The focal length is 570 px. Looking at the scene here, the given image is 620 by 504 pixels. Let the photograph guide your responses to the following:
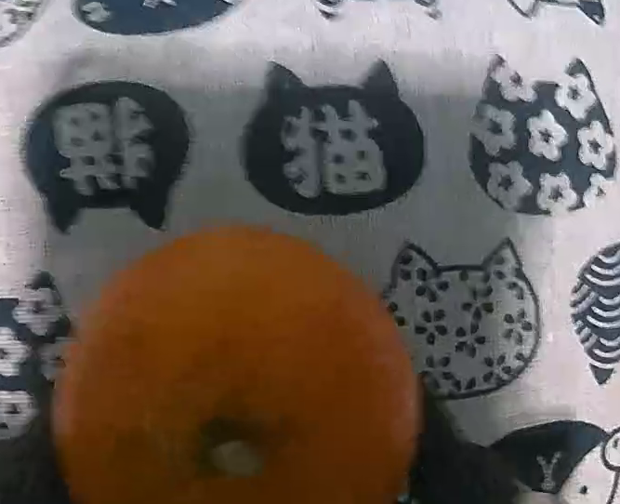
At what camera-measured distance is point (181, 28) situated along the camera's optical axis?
11.7 cm

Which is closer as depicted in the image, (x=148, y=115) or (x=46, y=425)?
(x=46, y=425)

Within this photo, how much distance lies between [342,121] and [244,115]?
0.069 feet

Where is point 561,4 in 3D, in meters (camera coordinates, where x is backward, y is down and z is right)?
(-0.126, -0.062, 0.066)

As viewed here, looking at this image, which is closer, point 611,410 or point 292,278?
point 292,278

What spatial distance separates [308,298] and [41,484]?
0.055m

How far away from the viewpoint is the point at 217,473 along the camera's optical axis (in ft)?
0.264

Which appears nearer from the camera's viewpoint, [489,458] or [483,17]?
[489,458]

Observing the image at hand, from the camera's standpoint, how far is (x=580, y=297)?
129 mm

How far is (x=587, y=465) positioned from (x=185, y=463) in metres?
0.100

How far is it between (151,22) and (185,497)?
0.097 m

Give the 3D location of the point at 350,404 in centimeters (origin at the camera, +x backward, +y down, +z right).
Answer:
(-8.5, 2.3, 0.7)

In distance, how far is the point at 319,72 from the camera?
119 millimetres

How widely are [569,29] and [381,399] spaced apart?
0.335 ft

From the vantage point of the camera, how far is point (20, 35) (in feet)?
0.374

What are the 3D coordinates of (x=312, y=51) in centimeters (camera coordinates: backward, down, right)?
(-11.9, -4.3, 0.1)

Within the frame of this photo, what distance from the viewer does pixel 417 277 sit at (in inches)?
4.98

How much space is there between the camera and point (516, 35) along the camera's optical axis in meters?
0.124

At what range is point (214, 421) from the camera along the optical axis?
80 millimetres

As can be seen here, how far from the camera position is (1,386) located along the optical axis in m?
0.118

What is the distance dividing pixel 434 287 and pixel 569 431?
51 mm
